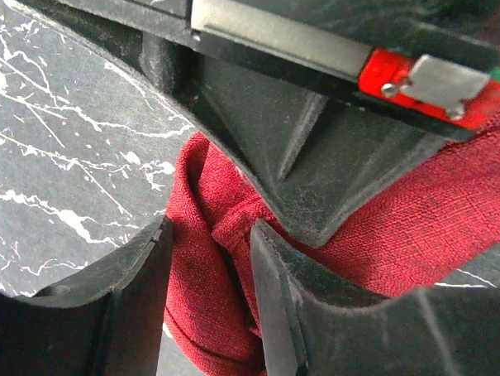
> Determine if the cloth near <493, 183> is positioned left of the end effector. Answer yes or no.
No
